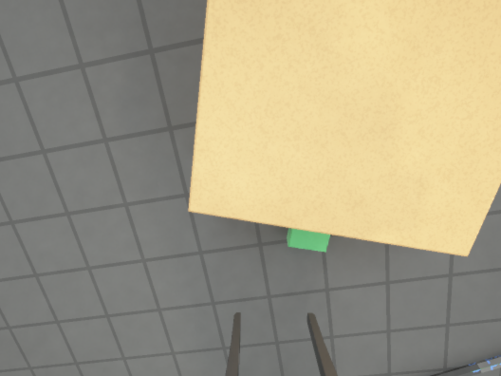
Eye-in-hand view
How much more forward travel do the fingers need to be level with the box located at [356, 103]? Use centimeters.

approximately 0.8 cm

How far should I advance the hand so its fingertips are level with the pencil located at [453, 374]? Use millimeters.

approximately 72 mm

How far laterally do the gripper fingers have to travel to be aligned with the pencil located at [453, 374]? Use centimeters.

right by 13.8 cm

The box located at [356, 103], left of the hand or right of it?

right

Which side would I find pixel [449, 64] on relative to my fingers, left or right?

right

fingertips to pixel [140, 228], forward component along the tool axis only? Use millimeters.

approximately 87 mm

